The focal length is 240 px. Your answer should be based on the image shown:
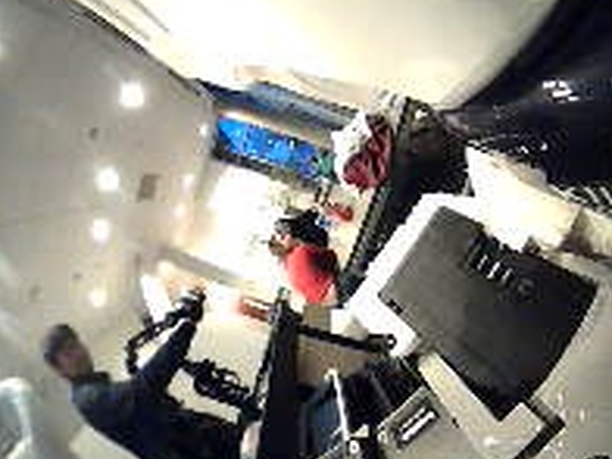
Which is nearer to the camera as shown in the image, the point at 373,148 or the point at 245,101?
the point at 373,148

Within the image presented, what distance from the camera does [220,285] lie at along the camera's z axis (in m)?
5.91

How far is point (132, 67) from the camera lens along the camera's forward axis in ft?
9.48

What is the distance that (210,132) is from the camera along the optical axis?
239.54 inches

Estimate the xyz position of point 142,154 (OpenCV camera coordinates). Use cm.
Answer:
(-322.1, -143.9, 394.8)

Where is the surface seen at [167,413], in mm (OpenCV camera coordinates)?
(-537, 705, 676)

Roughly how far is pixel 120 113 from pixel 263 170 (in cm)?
395.7

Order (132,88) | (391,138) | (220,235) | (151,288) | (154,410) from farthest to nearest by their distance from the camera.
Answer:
(220,235) > (151,288) > (132,88) > (391,138) > (154,410)

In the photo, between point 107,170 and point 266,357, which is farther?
point 107,170

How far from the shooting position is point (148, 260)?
4.98 m

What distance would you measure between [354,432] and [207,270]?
6.07 meters

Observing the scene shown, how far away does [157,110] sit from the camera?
3927 millimetres

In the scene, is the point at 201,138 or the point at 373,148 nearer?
the point at 373,148

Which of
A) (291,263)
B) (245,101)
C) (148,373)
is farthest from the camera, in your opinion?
(245,101)

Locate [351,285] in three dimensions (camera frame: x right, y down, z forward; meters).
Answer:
(0.348, 0.437, 1.783)

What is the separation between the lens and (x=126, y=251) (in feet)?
13.79

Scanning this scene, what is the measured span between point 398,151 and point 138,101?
4.62m

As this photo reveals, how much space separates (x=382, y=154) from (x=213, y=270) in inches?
226.93

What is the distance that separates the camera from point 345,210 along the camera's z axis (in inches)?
54.64

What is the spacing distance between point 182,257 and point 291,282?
17.135 ft

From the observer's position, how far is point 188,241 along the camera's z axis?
20.316 feet

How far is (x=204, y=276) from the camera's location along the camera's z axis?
5908mm

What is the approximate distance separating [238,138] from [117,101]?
370.1 cm
